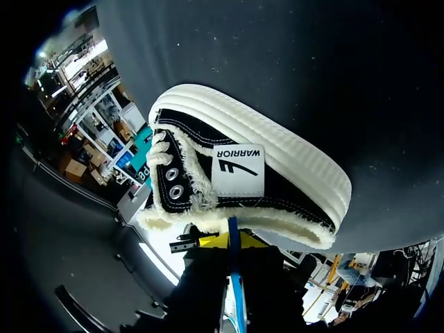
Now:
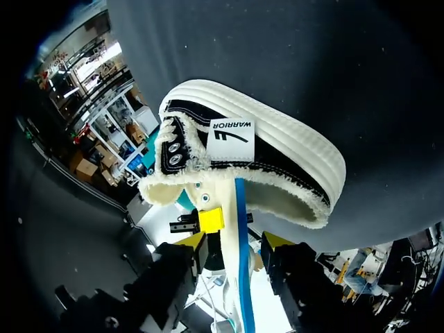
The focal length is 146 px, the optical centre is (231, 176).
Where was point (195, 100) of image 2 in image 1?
[191, 113]
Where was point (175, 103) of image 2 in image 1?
[167, 113]
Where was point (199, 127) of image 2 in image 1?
[197, 148]
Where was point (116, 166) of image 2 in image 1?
[104, 164]
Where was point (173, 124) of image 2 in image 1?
[166, 140]
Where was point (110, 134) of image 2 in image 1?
[98, 132]
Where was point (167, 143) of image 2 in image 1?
[163, 167]
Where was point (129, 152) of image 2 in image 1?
[117, 150]
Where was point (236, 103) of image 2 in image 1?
[239, 119]
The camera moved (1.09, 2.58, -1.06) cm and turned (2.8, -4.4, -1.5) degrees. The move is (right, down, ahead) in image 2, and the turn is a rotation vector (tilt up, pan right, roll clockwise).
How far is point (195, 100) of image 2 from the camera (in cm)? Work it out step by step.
Match in image 1: (191, 113)
Lens distortion: too large to triangulate
Estimated depth ≈ 13.0 cm
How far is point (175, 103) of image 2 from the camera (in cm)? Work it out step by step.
Match in image 1: (167, 113)
Lens distortion: too large to triangulate
Estimated depth ≈ 14.7 cm
